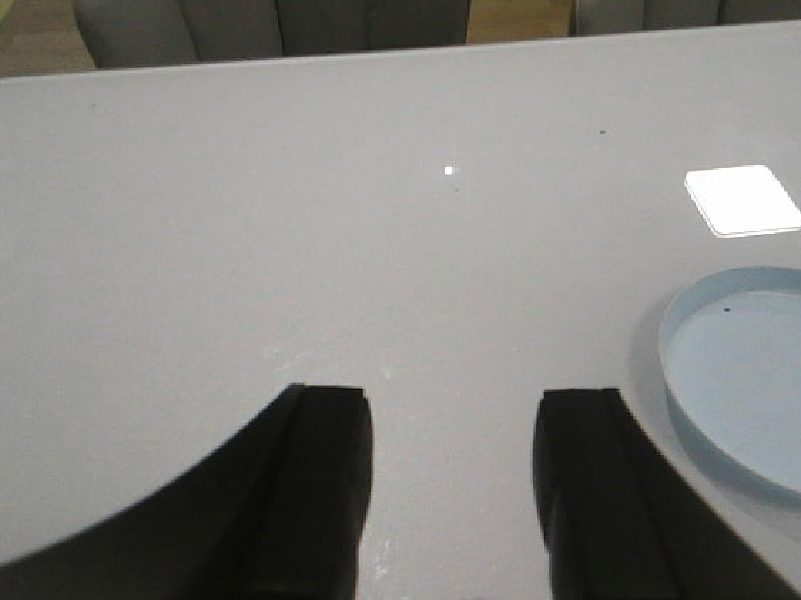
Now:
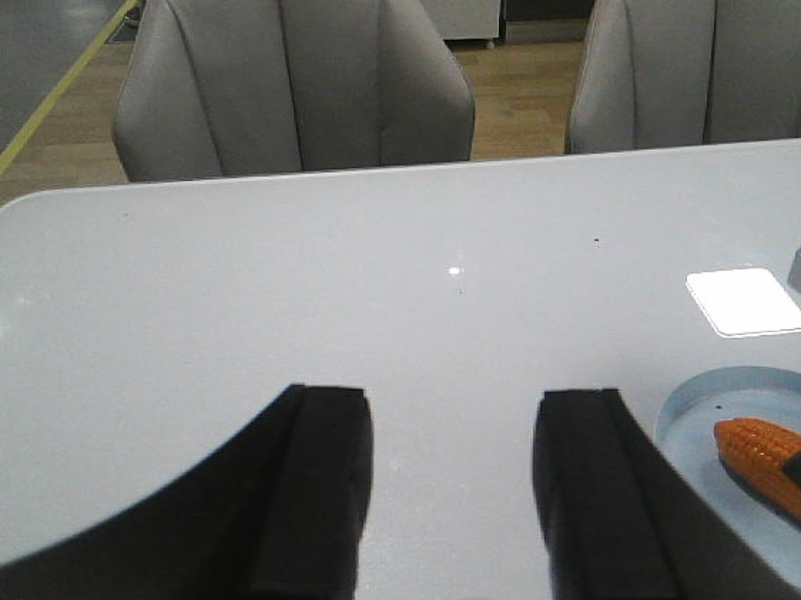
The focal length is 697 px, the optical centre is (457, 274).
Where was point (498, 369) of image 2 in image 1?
[495, 272]
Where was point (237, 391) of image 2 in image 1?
[221, 296]
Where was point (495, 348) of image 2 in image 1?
[492, 250]
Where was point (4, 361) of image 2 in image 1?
out of view
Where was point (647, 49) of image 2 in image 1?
out of view
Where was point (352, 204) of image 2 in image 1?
[338, 93]
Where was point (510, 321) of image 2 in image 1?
[508, 221]
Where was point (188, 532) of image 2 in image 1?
on the gripper
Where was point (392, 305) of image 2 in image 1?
[383, 205]
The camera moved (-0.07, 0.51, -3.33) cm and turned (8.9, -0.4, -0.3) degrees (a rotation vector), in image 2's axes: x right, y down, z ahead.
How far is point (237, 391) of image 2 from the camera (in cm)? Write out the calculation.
In image 1: (221, 296)
Lens distortion: small
Corrected for the turn = (221, 296) rotated by (-8.9, 0.4, 0.3) degrees = (222, 404)
Disparity in x = 222 - 237 = -15 px
Pixels from centre = 222 - 457 = -235 px
Depth = (focal length · move right - pixels from centre · move ahead) / disparity = (697 · (-0.07) - (-235) · (-3.33)) / (-15) = (-48.79 - 782.55) / (-15) = -831.34 / (-15) = 55.4 cm
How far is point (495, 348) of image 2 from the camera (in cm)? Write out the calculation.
In image 1: (492, 250)
Lens distortion: small
Corrected for the turn = (492, 250) rotated by (-8.9, 0.4, 0.3) degrees = (497, 359)
Disparity in y = 359 - 348 = 11 px
Pixels from centre = 359 - 274 = 85 px
Depth = (focal length · move down - pixels from centre · move ahead) / disparity = (697 · 0.51 - 85 · (-3.33)) / 11 = (355.47 - (-283.05)) / 11 = 638.52 / 11 = 58.0 cm
